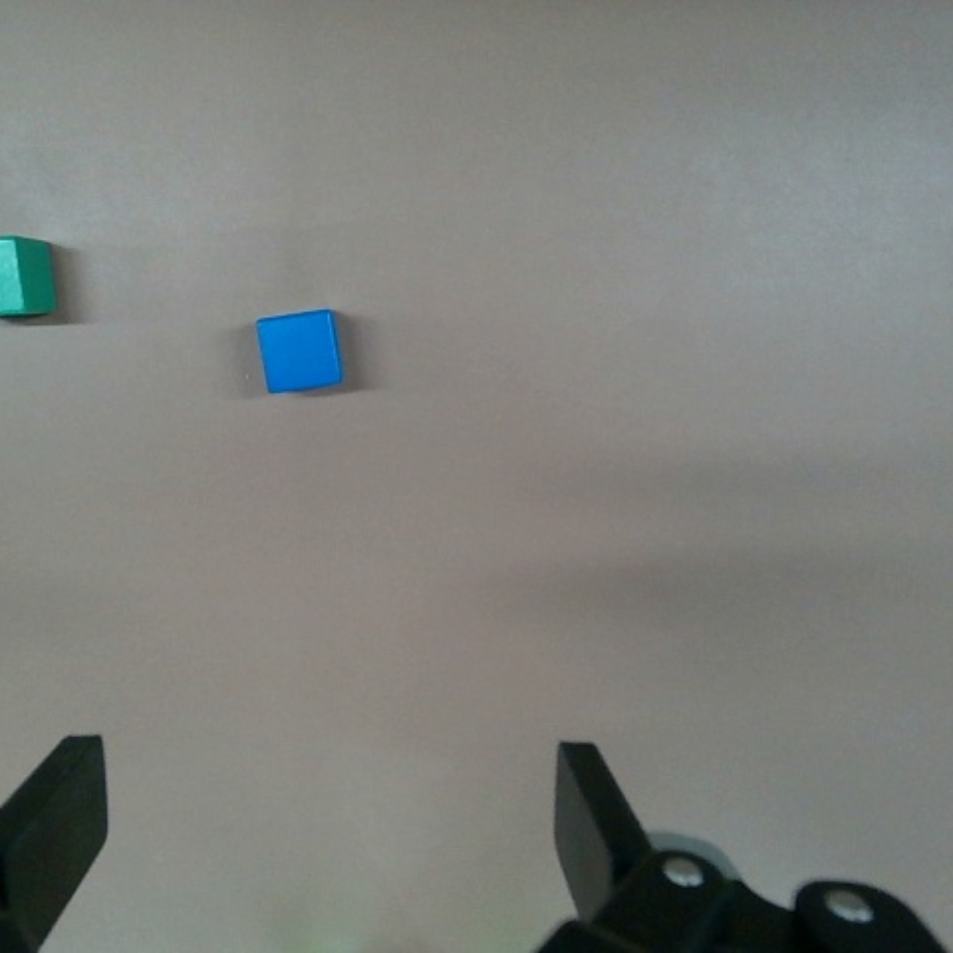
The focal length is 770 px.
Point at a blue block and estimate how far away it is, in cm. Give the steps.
Position in the image: (298, 346)
Endpoints: (294, 313), (305, 390)
Span in pixels = √((305 - 294)² + (390 - 313)²) = 78 px
True span ≈ 5.0 cm
Distance from the camera = focal length · true span / span in pixels = 770 · 5.0 / 78 = 49.4 cm
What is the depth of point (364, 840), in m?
0.634
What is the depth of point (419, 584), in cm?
58.9
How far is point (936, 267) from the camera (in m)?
0.541
